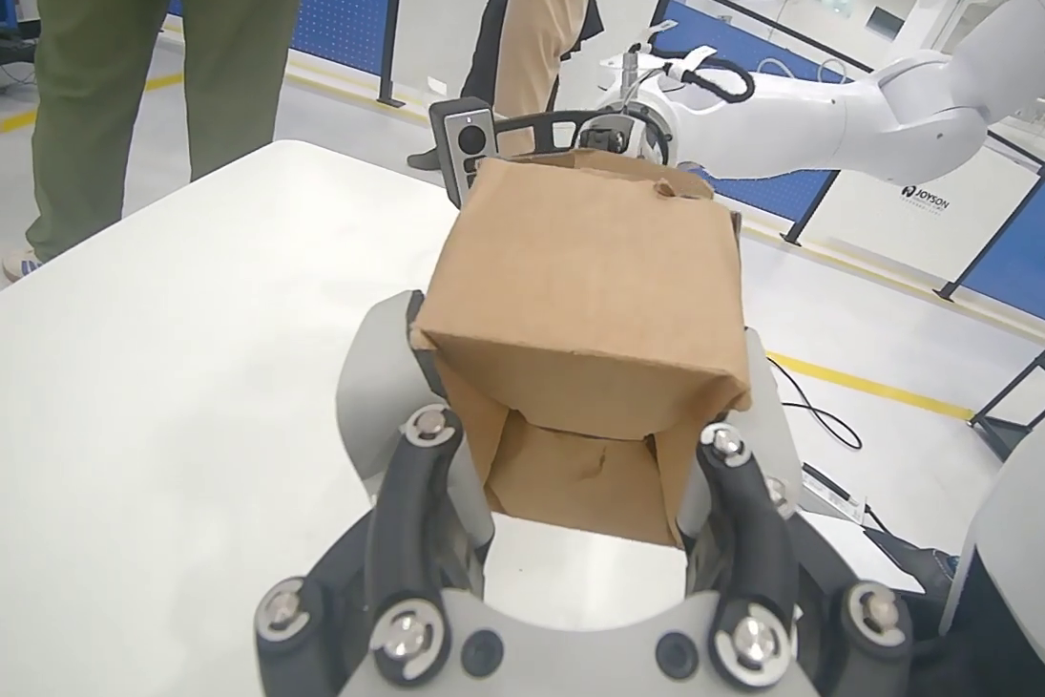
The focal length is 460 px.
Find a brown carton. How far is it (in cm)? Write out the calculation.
Position in the image: (578, 319)
Edges: (423, 307), (749, 371)
Size in the image = √((749 − 423)² + (371 − 307)²) = 332 px
Real size ≈ 7.6 cm
Depth = focal length × real size ÷ size in the image = 460 × 7.6 ÷ 332 = 10.5 cm
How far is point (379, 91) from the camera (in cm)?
277.9
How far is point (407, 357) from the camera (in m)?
0.100
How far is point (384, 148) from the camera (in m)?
2.255
